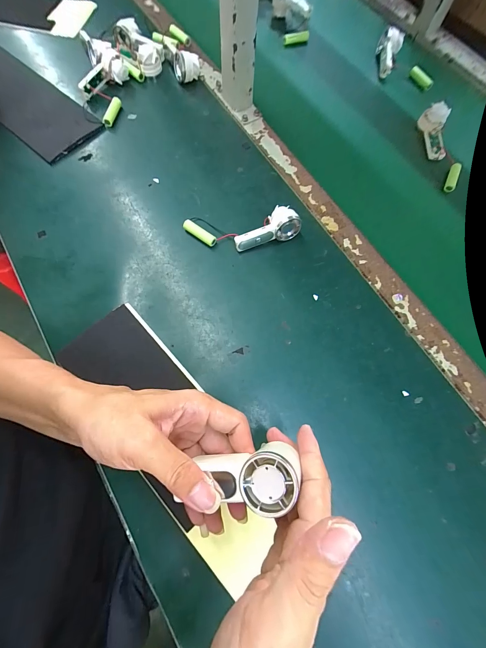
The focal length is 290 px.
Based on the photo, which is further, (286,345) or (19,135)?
(19,135)

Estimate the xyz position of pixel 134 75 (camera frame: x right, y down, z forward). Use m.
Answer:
(-0.199, -0.455, 0.527)

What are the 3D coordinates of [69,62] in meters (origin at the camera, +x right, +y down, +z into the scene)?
(-0.359, -0.539, 0.593)

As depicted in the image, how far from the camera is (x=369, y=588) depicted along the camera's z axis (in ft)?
0.942

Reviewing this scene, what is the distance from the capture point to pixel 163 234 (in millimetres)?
421

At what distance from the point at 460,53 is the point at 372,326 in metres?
0.596

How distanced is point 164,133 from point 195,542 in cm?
59.1

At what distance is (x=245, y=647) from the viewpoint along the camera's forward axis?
0.415 ft

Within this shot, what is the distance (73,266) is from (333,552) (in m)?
0.429

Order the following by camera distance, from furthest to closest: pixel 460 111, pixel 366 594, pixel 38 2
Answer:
pixel 38 2
pixel 460 111
pixel 366 594

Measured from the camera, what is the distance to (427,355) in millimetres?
366

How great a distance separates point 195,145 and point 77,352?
0.379 m

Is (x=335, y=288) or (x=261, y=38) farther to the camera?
(x=261, y=38)

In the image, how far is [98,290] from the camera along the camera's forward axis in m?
0.387

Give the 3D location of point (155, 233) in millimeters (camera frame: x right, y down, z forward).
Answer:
(-128, -134, 422)

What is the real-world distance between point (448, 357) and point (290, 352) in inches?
7.78

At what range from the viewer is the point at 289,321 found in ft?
1.235

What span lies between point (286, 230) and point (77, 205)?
32.4cm

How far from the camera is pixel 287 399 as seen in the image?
346 mm

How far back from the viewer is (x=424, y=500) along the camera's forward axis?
0.313 m

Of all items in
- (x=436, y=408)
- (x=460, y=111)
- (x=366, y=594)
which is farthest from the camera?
(x=460, y=111)

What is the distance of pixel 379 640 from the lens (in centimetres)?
27.5

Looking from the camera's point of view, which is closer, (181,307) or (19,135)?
(181,307)
